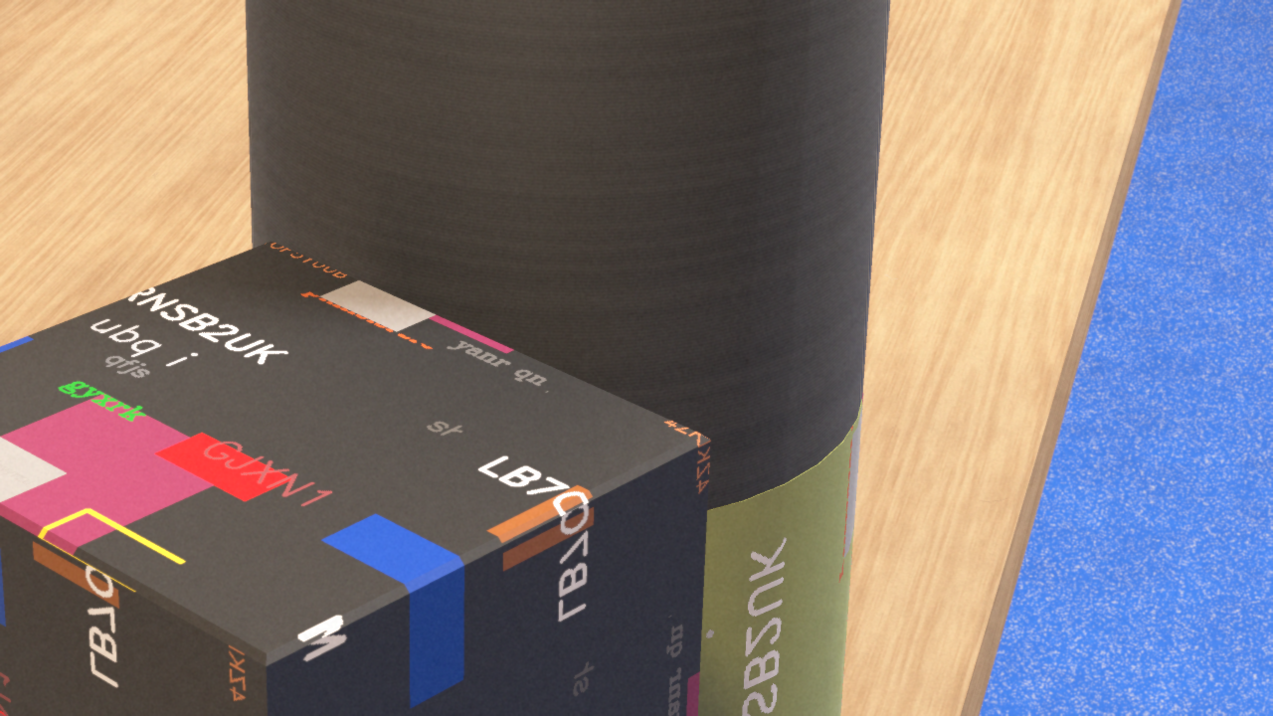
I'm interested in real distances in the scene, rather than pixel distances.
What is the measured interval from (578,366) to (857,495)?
0.344 m

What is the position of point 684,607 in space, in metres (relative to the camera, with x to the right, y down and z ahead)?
(0.006, 0.029, 0.366)

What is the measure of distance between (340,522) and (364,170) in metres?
0.078

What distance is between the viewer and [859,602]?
70.2 centimetres

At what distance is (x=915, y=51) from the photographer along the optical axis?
3.301 ft

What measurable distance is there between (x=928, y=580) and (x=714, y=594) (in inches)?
11.31

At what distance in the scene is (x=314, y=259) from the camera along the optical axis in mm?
416

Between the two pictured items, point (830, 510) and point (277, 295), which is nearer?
point (277, 295)

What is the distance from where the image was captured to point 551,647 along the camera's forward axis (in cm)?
34.9

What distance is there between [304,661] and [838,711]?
0.170 metres

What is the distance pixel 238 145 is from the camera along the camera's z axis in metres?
0.921

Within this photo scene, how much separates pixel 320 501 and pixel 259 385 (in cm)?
2.9

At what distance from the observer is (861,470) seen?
0.756 metres

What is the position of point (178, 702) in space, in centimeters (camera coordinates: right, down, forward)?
(-4.8, 3.6, 32.6)

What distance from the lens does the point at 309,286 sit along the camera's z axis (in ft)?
1.278

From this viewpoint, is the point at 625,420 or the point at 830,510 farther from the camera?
the point at 830,510

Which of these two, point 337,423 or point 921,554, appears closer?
point 337,423

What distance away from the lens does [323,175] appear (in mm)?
409

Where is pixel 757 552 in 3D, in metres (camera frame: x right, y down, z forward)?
(0.017, 0.027, 0.432)

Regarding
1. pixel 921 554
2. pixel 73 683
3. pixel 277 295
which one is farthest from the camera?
pixel 921 554

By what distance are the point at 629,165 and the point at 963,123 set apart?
56.8 cm

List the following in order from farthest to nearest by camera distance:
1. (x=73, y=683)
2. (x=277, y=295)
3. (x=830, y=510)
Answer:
(x=830, y=510)
(x=277, y=295)
(x=73, y=683)

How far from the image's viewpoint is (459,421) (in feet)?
1.178
